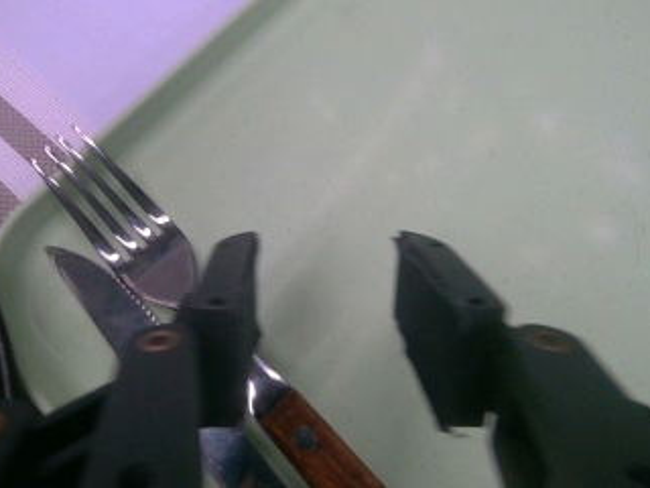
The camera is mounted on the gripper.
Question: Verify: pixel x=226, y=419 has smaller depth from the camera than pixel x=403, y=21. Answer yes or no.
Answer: Yes.

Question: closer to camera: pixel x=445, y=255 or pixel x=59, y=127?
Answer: Pixel x=445, y=255.

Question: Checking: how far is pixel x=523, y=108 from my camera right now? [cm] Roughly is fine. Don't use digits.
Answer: Seventeen centimetres.

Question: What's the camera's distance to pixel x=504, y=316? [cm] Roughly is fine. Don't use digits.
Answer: Seven centimetres.

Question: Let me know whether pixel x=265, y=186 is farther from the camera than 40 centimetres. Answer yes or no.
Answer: No.

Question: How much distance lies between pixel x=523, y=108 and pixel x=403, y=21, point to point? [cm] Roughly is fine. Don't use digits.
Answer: Six centimetres.

